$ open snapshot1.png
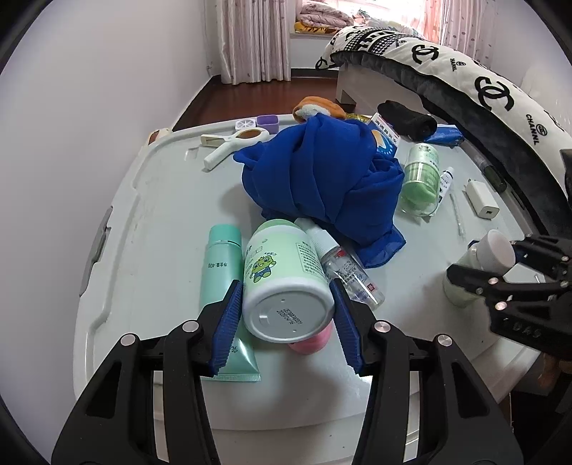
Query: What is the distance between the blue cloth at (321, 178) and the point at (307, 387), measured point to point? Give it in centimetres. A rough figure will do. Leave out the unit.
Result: 14
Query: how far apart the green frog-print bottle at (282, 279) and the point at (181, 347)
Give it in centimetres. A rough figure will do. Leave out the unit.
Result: 5
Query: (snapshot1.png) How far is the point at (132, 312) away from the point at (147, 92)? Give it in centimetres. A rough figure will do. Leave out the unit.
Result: 88
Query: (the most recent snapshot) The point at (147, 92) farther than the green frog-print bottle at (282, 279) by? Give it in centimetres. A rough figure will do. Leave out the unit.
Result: 50
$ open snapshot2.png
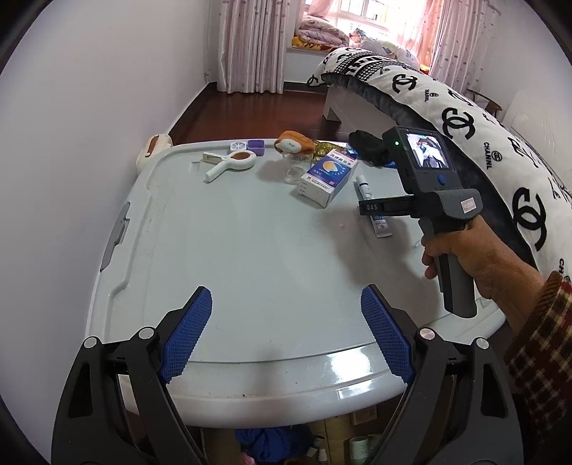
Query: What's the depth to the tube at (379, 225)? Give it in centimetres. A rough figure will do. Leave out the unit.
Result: 31
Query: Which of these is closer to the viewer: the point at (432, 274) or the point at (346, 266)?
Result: point at (432, 274)
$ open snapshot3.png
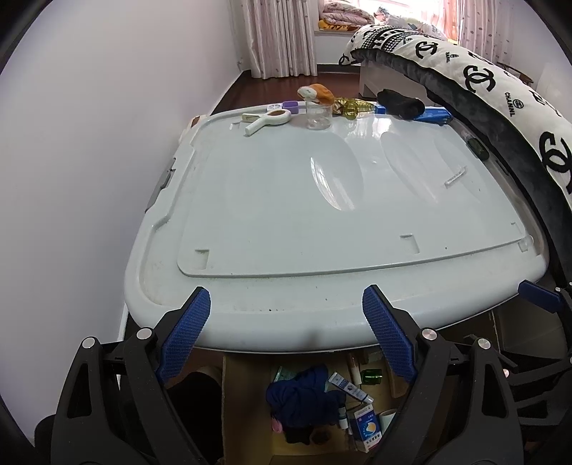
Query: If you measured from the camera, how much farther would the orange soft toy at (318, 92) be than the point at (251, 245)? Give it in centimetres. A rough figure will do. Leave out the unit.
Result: 8
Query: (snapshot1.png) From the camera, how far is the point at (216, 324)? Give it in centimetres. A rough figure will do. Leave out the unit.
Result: 8
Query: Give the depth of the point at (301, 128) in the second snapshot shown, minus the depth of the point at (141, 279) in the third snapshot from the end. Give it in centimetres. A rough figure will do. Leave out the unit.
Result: 114
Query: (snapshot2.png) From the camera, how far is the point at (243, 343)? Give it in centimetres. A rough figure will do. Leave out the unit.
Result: 19
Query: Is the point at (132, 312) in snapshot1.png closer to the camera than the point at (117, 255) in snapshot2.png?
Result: yes
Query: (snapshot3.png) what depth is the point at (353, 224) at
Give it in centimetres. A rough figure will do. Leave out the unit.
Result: 23
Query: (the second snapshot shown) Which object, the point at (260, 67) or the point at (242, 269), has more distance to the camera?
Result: point at (260, 67)
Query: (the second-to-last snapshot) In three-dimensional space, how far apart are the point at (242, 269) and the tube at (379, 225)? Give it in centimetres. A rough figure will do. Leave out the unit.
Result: 20
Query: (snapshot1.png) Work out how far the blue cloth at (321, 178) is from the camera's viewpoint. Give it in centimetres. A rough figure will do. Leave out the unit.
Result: 14
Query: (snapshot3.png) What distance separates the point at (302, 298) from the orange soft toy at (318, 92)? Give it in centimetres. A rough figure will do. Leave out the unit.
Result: 31
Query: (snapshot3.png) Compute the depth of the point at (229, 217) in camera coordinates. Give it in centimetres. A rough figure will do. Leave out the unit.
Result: 25
